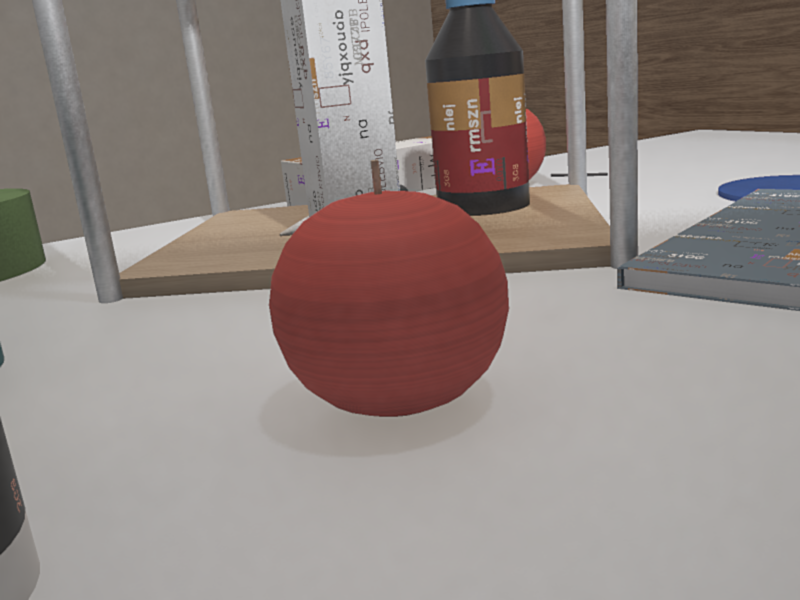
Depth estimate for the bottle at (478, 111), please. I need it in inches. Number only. 18.1
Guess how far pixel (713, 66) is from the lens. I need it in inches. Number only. 136.5
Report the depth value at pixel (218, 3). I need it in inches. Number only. 150.3
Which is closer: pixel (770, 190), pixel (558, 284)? pixel (558, 284)
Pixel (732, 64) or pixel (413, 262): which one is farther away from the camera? pixel (732, 64)
